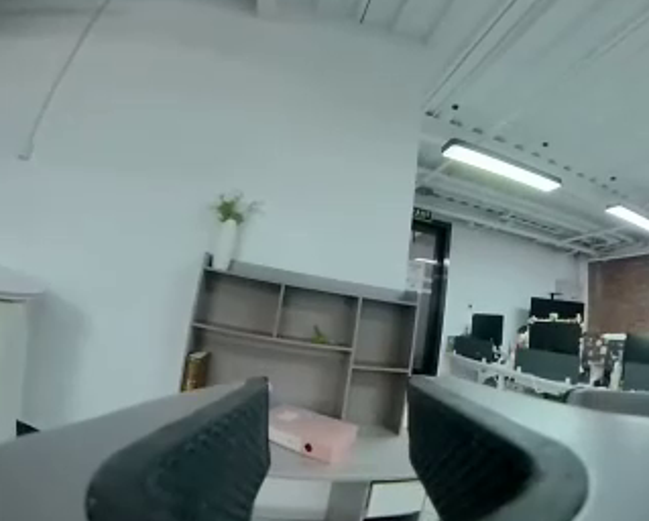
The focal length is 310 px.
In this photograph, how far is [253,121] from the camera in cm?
136.1

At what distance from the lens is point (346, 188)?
140.1cm

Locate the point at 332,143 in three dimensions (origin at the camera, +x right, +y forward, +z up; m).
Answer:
(0.036, 1.415, 0.567)

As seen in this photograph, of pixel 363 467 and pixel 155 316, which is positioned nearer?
pixel 363 467

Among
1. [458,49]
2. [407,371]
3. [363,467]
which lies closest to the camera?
[363,467]

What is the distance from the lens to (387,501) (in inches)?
33.57

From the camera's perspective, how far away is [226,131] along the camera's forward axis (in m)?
1.335

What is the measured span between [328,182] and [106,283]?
1083 millimetres

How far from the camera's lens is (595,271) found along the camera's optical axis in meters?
4.138

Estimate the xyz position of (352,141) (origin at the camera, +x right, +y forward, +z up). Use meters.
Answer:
(0.138, 1.436, 0.588)

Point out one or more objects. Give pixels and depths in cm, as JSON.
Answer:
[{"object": "pink box", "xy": [308, 438], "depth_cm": 93.1}]

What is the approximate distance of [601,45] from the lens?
3.968ft

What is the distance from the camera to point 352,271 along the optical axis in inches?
53.47

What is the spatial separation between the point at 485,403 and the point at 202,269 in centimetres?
114.5

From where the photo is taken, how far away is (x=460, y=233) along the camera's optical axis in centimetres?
397.7

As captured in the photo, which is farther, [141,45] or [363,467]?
[141,45]

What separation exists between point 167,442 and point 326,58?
1823 millimetres

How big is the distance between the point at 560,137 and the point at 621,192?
5.072 feet
